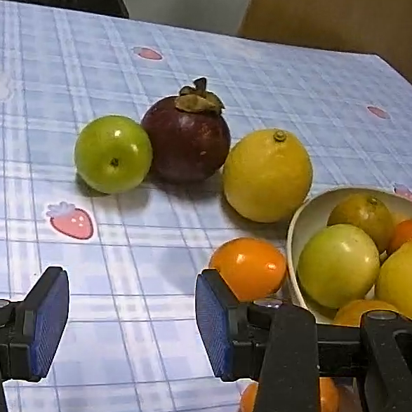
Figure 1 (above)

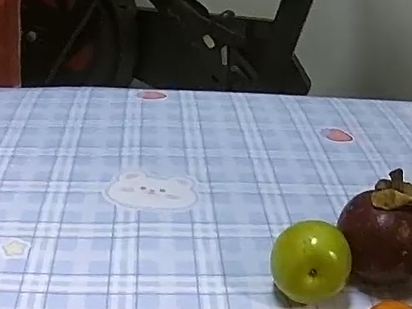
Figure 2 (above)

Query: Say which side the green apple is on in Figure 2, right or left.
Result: Right
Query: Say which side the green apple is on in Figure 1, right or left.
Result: Left
